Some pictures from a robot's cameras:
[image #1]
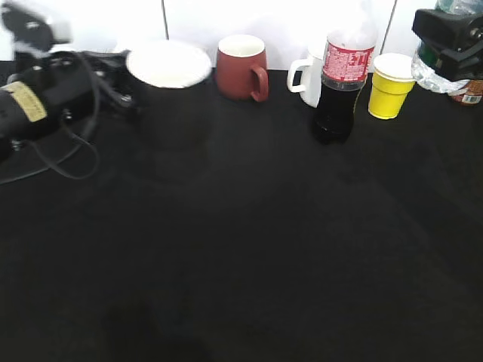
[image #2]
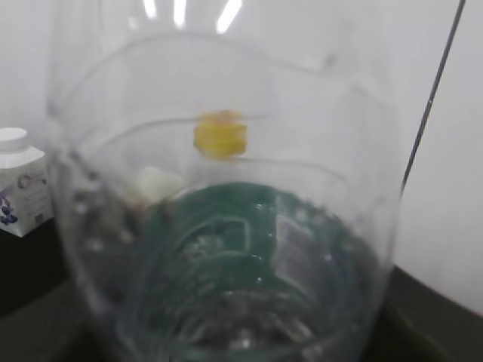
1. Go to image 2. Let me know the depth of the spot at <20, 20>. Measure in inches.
16.2 inches.
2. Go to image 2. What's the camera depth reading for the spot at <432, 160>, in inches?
14.6 inches.
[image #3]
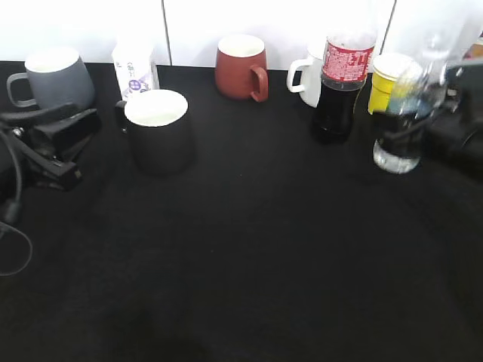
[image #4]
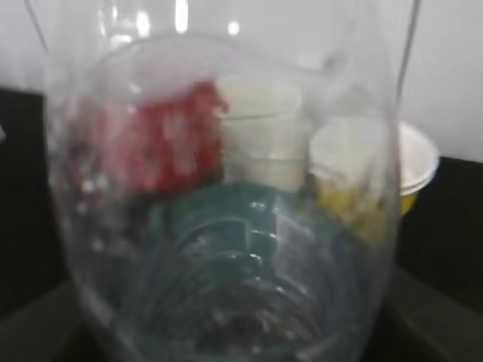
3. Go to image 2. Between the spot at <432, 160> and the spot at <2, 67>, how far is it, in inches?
19.6 inches.
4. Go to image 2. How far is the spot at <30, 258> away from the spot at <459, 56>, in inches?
17.4 inches.
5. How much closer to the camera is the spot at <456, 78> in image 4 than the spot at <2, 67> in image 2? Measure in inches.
3.5 inches.
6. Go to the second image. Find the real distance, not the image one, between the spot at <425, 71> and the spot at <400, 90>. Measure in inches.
1.0 inches.
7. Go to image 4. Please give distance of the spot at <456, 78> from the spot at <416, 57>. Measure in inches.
1.7 inches.
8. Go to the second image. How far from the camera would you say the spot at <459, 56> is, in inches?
12.7 inches.
